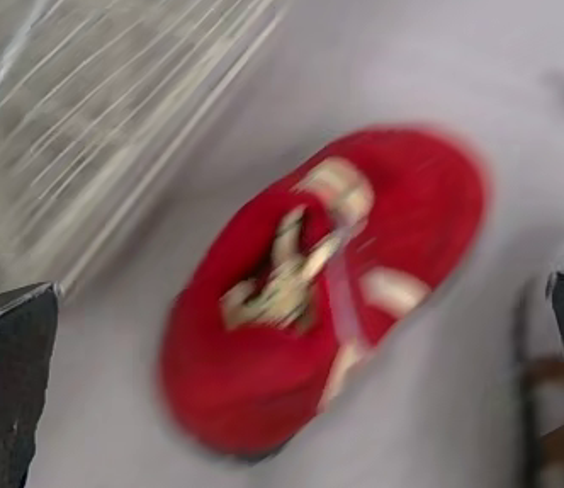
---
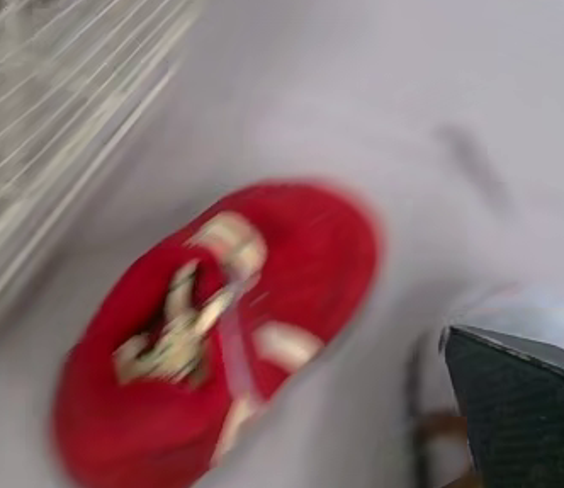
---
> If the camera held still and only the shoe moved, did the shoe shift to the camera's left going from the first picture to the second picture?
Yes
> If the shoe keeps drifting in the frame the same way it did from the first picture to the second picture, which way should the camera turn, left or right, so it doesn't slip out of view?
Left
